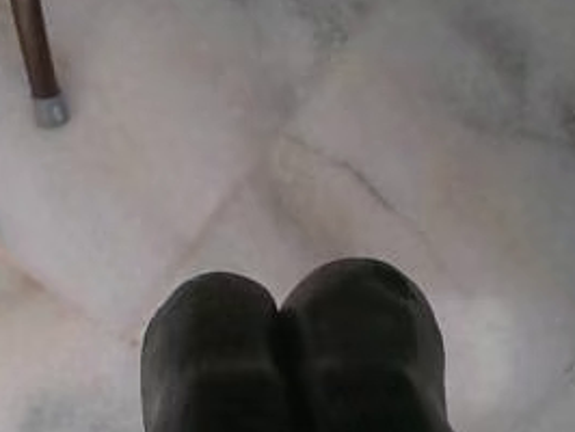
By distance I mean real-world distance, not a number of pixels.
(1) need distance pixel (528, 119) to pixel (565, 29)
Solution: About 7.0 cm, straight-line.
(2) Please tell me the depth of pixel (528, 119) as seen from the camera.
Solution: About 63.4 cm.
(3) Does pixel (273, 359) appear closer to the camera than pixel (37, 212) in this picture?
Solution: yep
